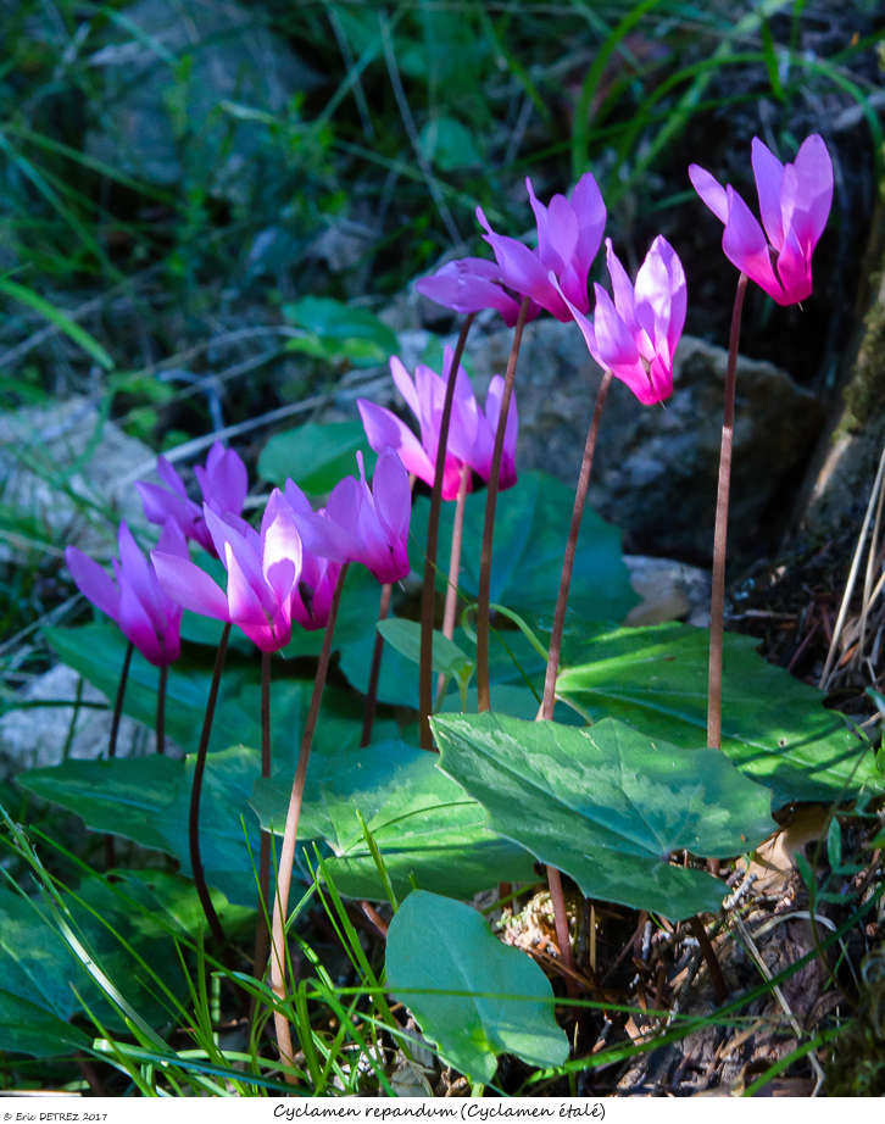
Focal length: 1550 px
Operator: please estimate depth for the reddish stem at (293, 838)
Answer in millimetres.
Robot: about 353 millimetres
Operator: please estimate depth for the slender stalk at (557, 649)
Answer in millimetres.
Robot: about 375 millimetres
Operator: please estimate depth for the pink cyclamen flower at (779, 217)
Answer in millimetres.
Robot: about 348 millimetres
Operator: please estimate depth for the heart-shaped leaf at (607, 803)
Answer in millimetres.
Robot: about 352 millimetres
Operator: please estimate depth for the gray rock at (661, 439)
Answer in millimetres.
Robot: about 650 millimetres
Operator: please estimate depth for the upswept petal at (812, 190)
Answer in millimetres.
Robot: about 341 millimetres
